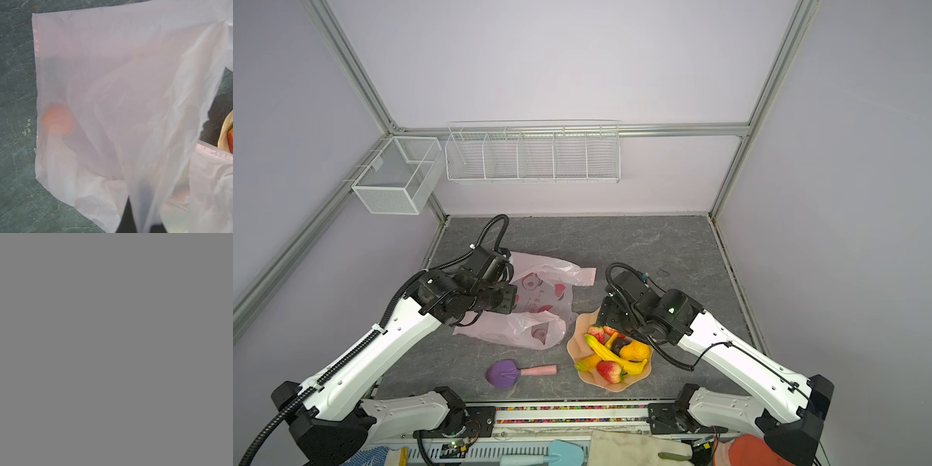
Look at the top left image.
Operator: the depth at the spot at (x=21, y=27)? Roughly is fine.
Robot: The image puts the spot at (x=21, y=27) at a depth of 0.35 m.
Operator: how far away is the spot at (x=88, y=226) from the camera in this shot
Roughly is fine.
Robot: Looking through the camera, the spot at (x=88, y=226) is about 0.31 m away.
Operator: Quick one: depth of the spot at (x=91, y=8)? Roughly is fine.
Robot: In this image, the depth of the spot at (x=91, y=8) is roughly 0.32 m.
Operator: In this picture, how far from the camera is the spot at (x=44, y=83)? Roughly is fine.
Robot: The camera is separated from the spot at (x=44, y=83) by 0.33 m.
